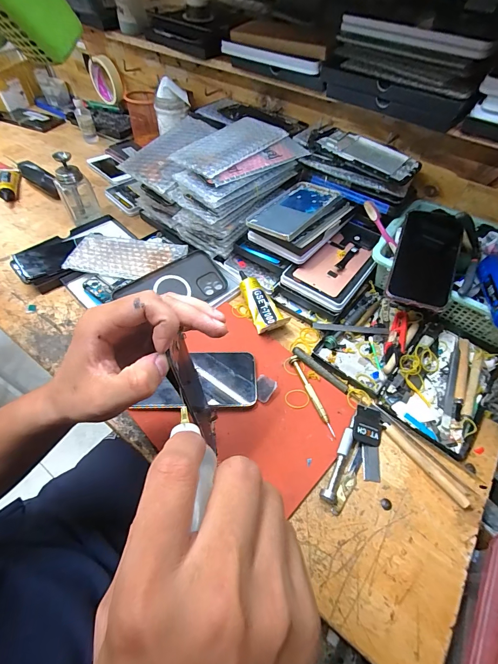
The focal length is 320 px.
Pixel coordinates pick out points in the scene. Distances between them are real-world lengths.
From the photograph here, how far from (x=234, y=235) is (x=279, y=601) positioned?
45.9cm

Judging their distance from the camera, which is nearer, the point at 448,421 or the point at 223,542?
the point at 223,542

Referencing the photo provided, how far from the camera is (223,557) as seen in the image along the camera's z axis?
12.0cm

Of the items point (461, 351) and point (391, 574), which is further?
point (461, 351)

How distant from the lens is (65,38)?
36.0 cm

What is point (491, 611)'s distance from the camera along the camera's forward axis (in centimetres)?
30.8

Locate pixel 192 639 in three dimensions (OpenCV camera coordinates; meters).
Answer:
(-0.018, 0.101, 0.104)

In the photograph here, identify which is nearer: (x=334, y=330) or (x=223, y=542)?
(x=223, y=542)

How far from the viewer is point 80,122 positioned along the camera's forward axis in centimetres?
73.8

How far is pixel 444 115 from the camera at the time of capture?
1.262 feet

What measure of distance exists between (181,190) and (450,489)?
507 millimetres

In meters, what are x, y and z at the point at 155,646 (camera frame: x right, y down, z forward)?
(-0.030, 0.100, 0.102)

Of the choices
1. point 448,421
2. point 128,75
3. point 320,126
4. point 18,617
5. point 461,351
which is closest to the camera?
point 18,617

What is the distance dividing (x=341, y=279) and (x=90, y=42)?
797mm

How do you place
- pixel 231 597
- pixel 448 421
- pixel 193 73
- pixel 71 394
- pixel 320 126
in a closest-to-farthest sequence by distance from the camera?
pixel 231 597 → pixel 71 394 → pixel 448 421 → pixel 320 126 → pixel 193 73

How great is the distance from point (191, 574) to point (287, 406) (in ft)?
0.92

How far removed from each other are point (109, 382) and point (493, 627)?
414 millimetres

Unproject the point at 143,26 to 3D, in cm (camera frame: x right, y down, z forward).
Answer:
(-19.8, -57.8, 60.3)

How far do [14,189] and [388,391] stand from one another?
0.75m

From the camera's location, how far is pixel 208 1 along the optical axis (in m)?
0.53

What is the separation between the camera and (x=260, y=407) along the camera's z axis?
0.39 metres

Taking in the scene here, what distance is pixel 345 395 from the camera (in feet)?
1.30

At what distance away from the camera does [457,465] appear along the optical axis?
353 mm
